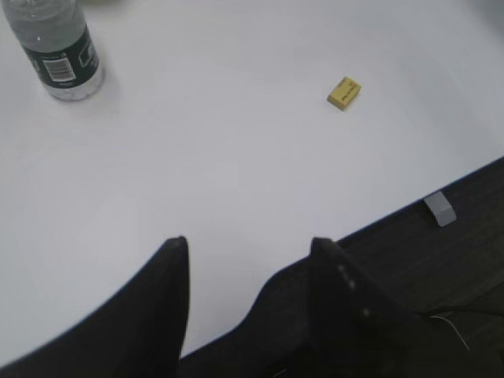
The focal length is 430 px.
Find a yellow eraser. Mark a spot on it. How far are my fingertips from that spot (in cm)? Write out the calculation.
Where the fingertips would meet: pixel (246, 267), depth ≈ 12.0 cm
Yellow eraser: pixel (347, 90), depth ≈ 44.8 cm
Forward = object depth - fingertip depth = 44.8 - 12.0 = 32.8 cm
Right of the fingertips ≈ 11.1 cm
Down from the fingertips ≈ -9.9 cm
Straight-line distance = sqrt(forward^2 + right^2 + down^2) = sqrt(32.8^2 + 11.1^2 + (-9.9)^2) = 36.0 cm
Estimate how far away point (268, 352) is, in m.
1.001
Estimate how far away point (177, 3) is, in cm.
50.8
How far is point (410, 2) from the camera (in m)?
0.531
